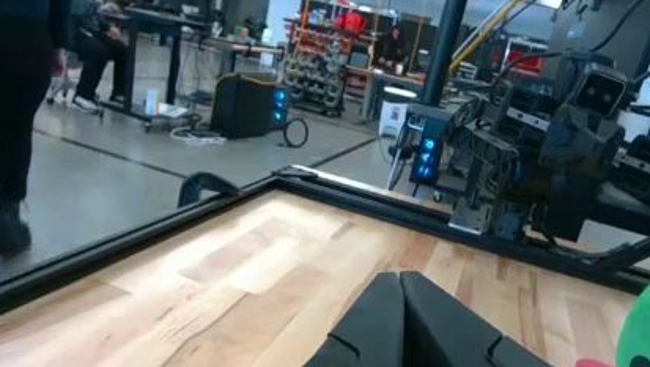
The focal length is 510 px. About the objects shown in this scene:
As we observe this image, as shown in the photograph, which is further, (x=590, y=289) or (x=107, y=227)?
(x=107, y=227)

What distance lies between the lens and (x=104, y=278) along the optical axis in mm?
474

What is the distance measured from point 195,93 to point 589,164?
5122mm

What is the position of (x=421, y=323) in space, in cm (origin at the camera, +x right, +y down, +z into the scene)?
(1.5, 2.2, 8.0)

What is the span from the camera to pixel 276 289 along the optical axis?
0.512 metres

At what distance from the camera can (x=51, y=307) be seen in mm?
414

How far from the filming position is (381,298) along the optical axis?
8.9cm

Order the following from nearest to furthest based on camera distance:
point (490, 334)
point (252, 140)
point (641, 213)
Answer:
point (490, 334)
point (641, 213)
point (252, 140)

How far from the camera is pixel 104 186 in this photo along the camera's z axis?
3149 millimetres

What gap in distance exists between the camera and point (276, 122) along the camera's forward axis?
205.29 inches

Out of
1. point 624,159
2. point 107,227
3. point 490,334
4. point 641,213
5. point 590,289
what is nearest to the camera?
point 490,334

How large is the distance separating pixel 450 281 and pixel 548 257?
195 mm

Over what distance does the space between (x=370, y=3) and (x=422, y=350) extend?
567.6cm

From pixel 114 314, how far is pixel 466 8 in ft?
3.235

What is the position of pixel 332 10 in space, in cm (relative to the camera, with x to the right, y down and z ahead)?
(9.2, -179.9, 537.4)

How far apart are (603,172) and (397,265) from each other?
0.839 feet

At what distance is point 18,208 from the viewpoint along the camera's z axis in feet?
7.136

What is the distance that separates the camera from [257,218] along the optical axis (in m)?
0.692

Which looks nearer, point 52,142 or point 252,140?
point 52,142

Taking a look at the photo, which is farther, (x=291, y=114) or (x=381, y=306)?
(x=291, y=114)

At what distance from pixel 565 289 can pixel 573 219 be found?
41.4cm

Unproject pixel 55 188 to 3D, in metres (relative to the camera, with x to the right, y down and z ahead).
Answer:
(-1.528, 0.029, 2.982)

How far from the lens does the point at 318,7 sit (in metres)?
5.416
